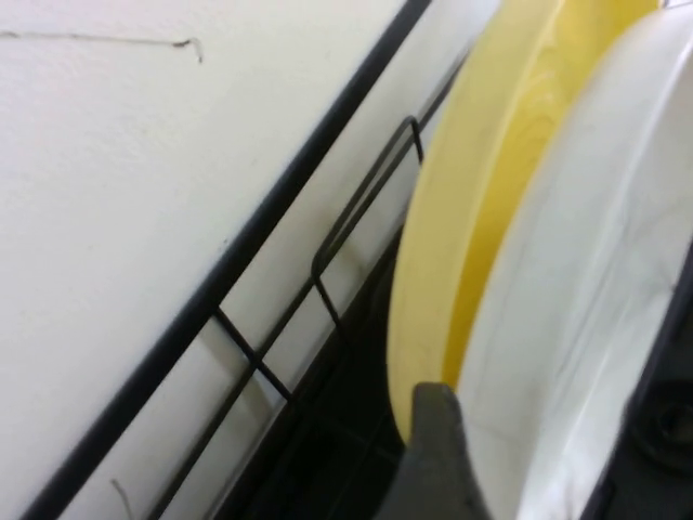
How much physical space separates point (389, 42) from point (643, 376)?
16.6 cm

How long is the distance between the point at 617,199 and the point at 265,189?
5.11 inches

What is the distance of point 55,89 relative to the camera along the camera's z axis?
0.150 meters

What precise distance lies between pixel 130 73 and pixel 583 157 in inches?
4.29

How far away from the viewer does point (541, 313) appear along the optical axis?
0.414ft

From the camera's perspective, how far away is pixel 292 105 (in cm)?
22.1

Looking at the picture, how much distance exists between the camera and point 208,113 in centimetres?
19.0

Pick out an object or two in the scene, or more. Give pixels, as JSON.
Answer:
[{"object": "yellow plate", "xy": [476, 217]}]

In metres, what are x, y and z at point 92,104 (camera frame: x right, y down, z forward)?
(-0.061, -0.039, 0.159)

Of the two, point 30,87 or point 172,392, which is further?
point 172,392

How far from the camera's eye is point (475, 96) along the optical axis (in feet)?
0.506

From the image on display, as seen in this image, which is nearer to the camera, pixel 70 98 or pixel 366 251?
pixel 70 98

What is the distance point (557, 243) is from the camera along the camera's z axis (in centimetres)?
12.6

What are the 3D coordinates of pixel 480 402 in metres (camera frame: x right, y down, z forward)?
(0.026, 0.027, 0.133)

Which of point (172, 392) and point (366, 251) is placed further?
point (366, 251)

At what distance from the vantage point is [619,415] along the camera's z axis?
0.258 metres

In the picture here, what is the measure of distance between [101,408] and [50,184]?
0.074 metres

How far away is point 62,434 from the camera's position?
0.190 m
